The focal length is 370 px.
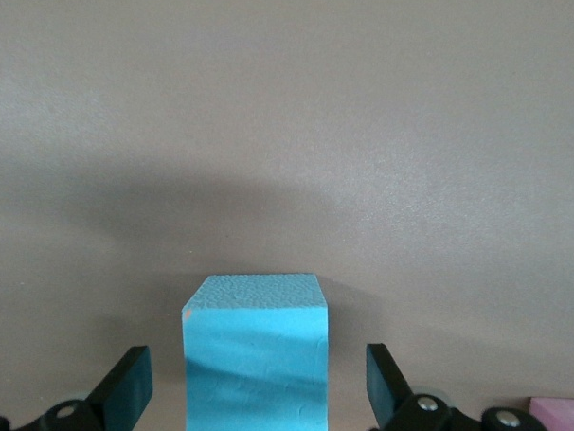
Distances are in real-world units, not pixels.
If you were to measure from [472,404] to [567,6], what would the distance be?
22.2 centimetres

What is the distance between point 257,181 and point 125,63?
94mm

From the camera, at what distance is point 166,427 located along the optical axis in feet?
0.68

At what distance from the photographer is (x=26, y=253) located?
0.20 m

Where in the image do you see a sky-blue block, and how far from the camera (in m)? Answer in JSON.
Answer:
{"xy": [256, 357], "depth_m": 0.142}

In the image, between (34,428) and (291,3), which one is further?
(291,3)

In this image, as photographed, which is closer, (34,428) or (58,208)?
(34,428)

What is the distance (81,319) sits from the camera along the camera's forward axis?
0.20 m

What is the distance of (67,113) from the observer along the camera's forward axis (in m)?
0.20

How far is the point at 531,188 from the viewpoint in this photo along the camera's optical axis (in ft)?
0.65

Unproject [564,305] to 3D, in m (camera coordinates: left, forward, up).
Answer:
(-0.155, 0.204, -0.050)

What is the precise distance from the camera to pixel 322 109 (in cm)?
19.6

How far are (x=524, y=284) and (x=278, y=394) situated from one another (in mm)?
152

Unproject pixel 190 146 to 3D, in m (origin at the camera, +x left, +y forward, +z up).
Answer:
(0.052, 0.197, 0.037)

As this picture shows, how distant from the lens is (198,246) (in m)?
0.20

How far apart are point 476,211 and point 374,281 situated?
2.66 inches

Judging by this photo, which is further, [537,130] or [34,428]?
[537,130]

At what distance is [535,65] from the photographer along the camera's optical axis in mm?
195
